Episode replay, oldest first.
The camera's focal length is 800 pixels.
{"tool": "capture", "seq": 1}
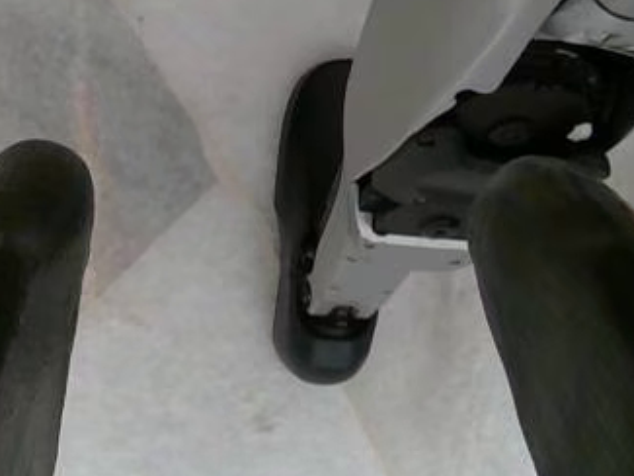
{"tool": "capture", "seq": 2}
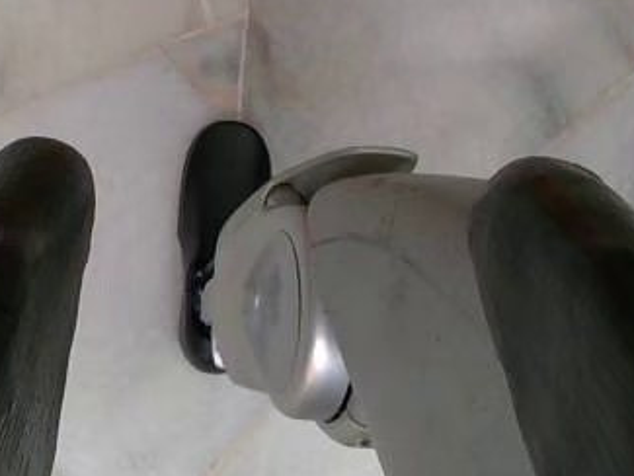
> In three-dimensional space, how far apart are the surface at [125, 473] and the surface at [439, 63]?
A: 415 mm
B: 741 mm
A
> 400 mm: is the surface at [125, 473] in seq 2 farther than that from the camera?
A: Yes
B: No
A
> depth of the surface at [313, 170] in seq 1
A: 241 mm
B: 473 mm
B
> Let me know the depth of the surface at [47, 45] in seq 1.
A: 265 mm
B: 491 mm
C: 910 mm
B
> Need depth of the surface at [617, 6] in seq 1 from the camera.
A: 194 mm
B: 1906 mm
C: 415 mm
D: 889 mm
A
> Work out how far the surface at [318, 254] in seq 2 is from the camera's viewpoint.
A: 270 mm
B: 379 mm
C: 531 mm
A
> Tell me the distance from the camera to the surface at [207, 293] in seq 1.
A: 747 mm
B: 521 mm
B
